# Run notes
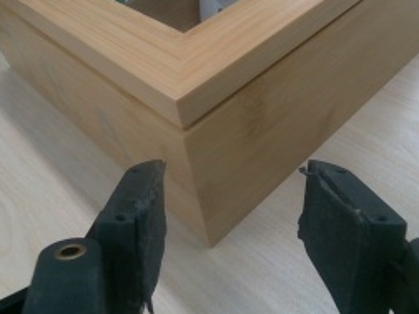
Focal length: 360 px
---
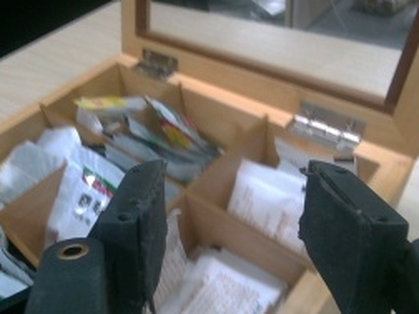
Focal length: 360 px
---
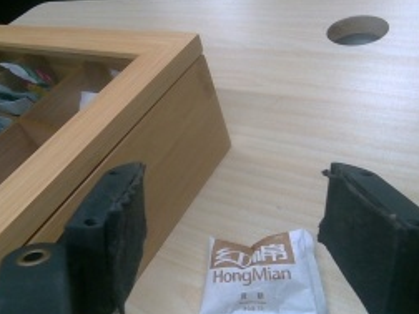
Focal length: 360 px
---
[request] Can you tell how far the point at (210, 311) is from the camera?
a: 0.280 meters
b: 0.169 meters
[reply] b
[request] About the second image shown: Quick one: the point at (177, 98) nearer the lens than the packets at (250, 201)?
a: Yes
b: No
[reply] b
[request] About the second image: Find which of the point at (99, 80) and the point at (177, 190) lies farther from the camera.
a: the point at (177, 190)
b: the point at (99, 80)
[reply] b
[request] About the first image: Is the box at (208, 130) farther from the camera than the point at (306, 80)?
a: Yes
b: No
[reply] b
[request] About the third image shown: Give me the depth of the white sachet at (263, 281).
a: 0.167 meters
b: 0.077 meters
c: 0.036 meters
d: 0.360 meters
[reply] a
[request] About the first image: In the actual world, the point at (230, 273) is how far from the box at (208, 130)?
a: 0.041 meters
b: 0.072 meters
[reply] b
